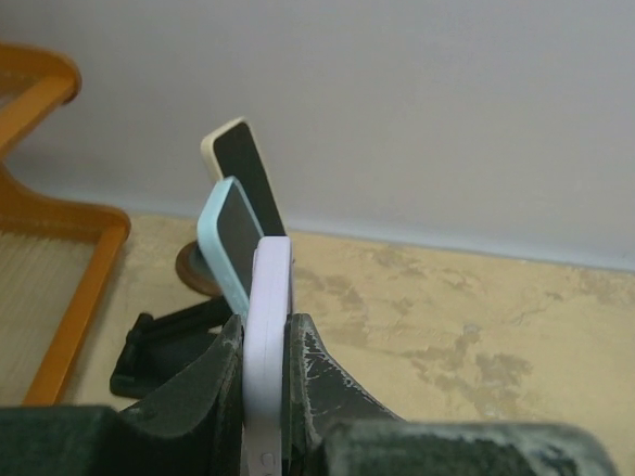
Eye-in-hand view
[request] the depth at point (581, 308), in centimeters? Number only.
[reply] 55.6
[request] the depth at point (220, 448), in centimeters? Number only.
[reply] 9.0
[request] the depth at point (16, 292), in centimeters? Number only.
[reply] 36.9
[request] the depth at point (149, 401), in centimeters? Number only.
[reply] 8.3
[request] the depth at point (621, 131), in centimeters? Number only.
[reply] 57.2
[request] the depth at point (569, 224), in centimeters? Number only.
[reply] 64.8
